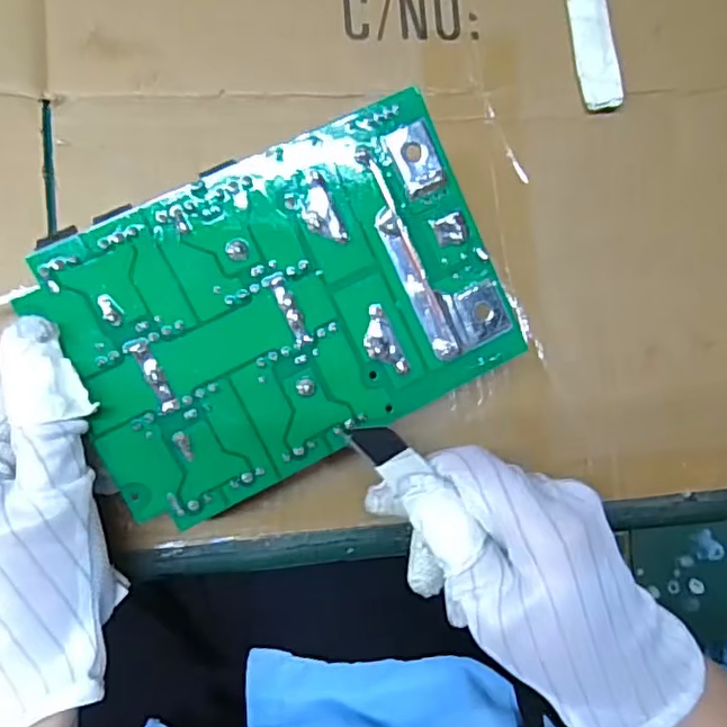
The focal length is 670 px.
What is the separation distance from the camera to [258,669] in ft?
1.277

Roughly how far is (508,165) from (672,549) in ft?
1.391

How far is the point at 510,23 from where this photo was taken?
1.096 ft

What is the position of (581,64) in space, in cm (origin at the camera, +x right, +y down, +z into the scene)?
(10.8, -14.7, 33.4)

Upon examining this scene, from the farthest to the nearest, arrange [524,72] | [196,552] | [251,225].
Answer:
1. [524,72]
2. [196,552]
3. [251,225]

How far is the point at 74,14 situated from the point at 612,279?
0.912 ft

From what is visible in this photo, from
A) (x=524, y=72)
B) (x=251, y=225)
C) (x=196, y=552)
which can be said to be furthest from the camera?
(x=524, y=72)

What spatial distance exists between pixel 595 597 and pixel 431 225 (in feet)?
0.493

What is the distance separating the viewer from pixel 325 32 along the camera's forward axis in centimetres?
32.3

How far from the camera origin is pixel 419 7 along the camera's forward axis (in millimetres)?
330

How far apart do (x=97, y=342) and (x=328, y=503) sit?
4.78 inches

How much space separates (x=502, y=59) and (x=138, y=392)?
234 mm

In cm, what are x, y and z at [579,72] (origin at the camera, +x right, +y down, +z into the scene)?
(10.6, -14.3, 33.3)

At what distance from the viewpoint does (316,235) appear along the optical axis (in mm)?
255

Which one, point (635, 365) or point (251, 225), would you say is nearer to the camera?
point (251, 225)

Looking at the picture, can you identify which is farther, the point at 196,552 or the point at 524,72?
the point at 524,72

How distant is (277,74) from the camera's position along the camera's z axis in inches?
12.55

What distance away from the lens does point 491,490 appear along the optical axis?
24.8 centimetres

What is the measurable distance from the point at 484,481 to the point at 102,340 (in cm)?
14.8

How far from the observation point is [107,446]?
0.245 meters

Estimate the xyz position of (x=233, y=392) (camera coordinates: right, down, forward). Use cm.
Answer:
(-4.8, 1.1, 25.3)

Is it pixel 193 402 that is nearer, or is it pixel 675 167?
pixel 193 402

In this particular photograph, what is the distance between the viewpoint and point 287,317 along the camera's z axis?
25.3cm
